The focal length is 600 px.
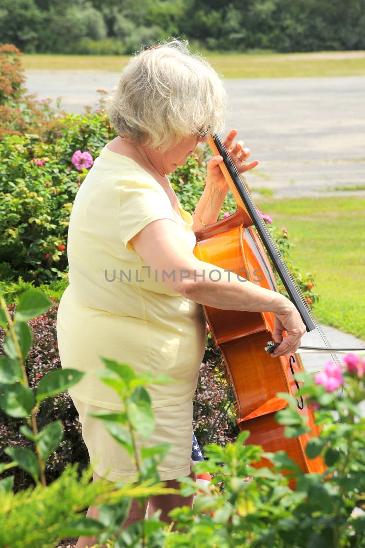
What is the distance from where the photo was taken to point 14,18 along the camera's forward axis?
31.9 meters

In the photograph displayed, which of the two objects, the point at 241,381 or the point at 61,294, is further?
the point at 61,294

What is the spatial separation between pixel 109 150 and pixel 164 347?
60 centimetres

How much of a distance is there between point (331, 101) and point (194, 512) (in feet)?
59.1

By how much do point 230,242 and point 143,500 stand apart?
137 cm

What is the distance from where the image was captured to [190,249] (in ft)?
5.16

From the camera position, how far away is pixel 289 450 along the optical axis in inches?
74.2

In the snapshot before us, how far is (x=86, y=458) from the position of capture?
2576 millimetres

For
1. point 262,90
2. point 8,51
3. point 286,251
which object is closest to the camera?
point 286,251

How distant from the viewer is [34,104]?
633 centimetres

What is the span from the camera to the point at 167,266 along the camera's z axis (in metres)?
1.52

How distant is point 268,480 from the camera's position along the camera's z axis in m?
0.85

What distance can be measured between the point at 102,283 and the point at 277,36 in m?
35.2

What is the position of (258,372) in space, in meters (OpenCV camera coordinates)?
(0.26, 0.34, 2.04)

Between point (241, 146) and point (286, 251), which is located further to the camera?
point (286, 251)

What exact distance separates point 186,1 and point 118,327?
40623 mm

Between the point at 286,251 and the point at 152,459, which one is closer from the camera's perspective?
the point at 152,459

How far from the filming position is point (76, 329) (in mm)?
1758

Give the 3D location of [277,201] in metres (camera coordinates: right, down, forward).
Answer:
(1.36, -1.05, 8.60)

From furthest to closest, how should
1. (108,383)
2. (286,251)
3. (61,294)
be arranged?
(286,251)
(61,294)
(108,383)

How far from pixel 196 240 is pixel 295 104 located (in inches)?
625

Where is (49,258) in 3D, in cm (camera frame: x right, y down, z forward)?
(-85, -10, 385)

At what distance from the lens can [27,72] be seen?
22672mm
